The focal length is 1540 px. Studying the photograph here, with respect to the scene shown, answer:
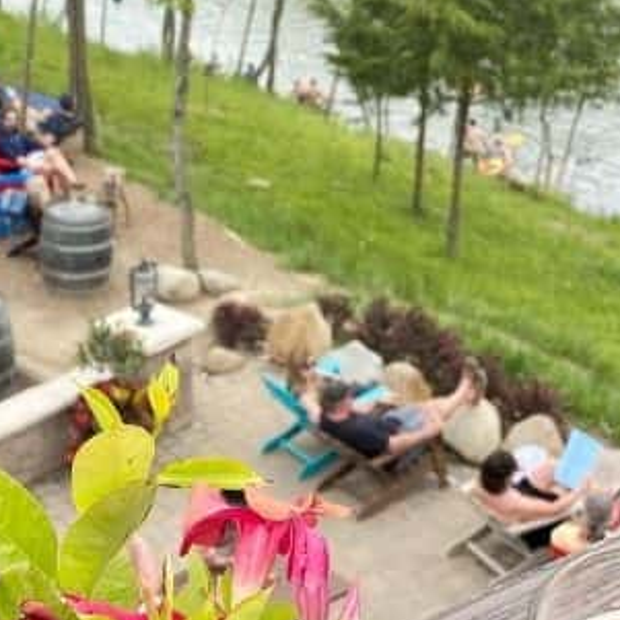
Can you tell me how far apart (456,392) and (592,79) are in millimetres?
7735

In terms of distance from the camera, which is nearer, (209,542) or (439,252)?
(209,542)

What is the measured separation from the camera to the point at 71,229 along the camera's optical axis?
36.4ft

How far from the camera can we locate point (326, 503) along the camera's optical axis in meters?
1.22

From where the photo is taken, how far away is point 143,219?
13.8 m

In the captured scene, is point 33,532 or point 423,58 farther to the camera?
point 423,58

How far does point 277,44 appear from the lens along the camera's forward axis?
27077mm

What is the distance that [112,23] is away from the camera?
3015 cm

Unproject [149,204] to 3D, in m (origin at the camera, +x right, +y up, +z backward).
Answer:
(-1.48, 0.96, -14.27)

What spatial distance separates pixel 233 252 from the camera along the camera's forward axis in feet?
44.2

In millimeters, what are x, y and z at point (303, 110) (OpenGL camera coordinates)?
(-101, 3197, -24975)

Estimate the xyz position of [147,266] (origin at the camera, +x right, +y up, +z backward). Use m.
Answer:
(-1.02, 0.27, -9.64)

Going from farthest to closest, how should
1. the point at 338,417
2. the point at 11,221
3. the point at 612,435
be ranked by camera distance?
the point at 11,221 → the point at 612,435 → the point at 338,417

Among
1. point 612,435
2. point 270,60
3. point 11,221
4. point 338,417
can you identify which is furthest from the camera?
point 270,60

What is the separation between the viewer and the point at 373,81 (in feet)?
52.5

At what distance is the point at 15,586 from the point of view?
119 centimetres

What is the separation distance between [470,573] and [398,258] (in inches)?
346

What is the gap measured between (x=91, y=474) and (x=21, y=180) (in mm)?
11635

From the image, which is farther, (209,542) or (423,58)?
(423,58)

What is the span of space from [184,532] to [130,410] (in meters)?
6.93

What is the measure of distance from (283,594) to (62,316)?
32.0ft

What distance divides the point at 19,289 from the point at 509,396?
388cm

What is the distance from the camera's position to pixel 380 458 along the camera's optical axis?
8.19 meters
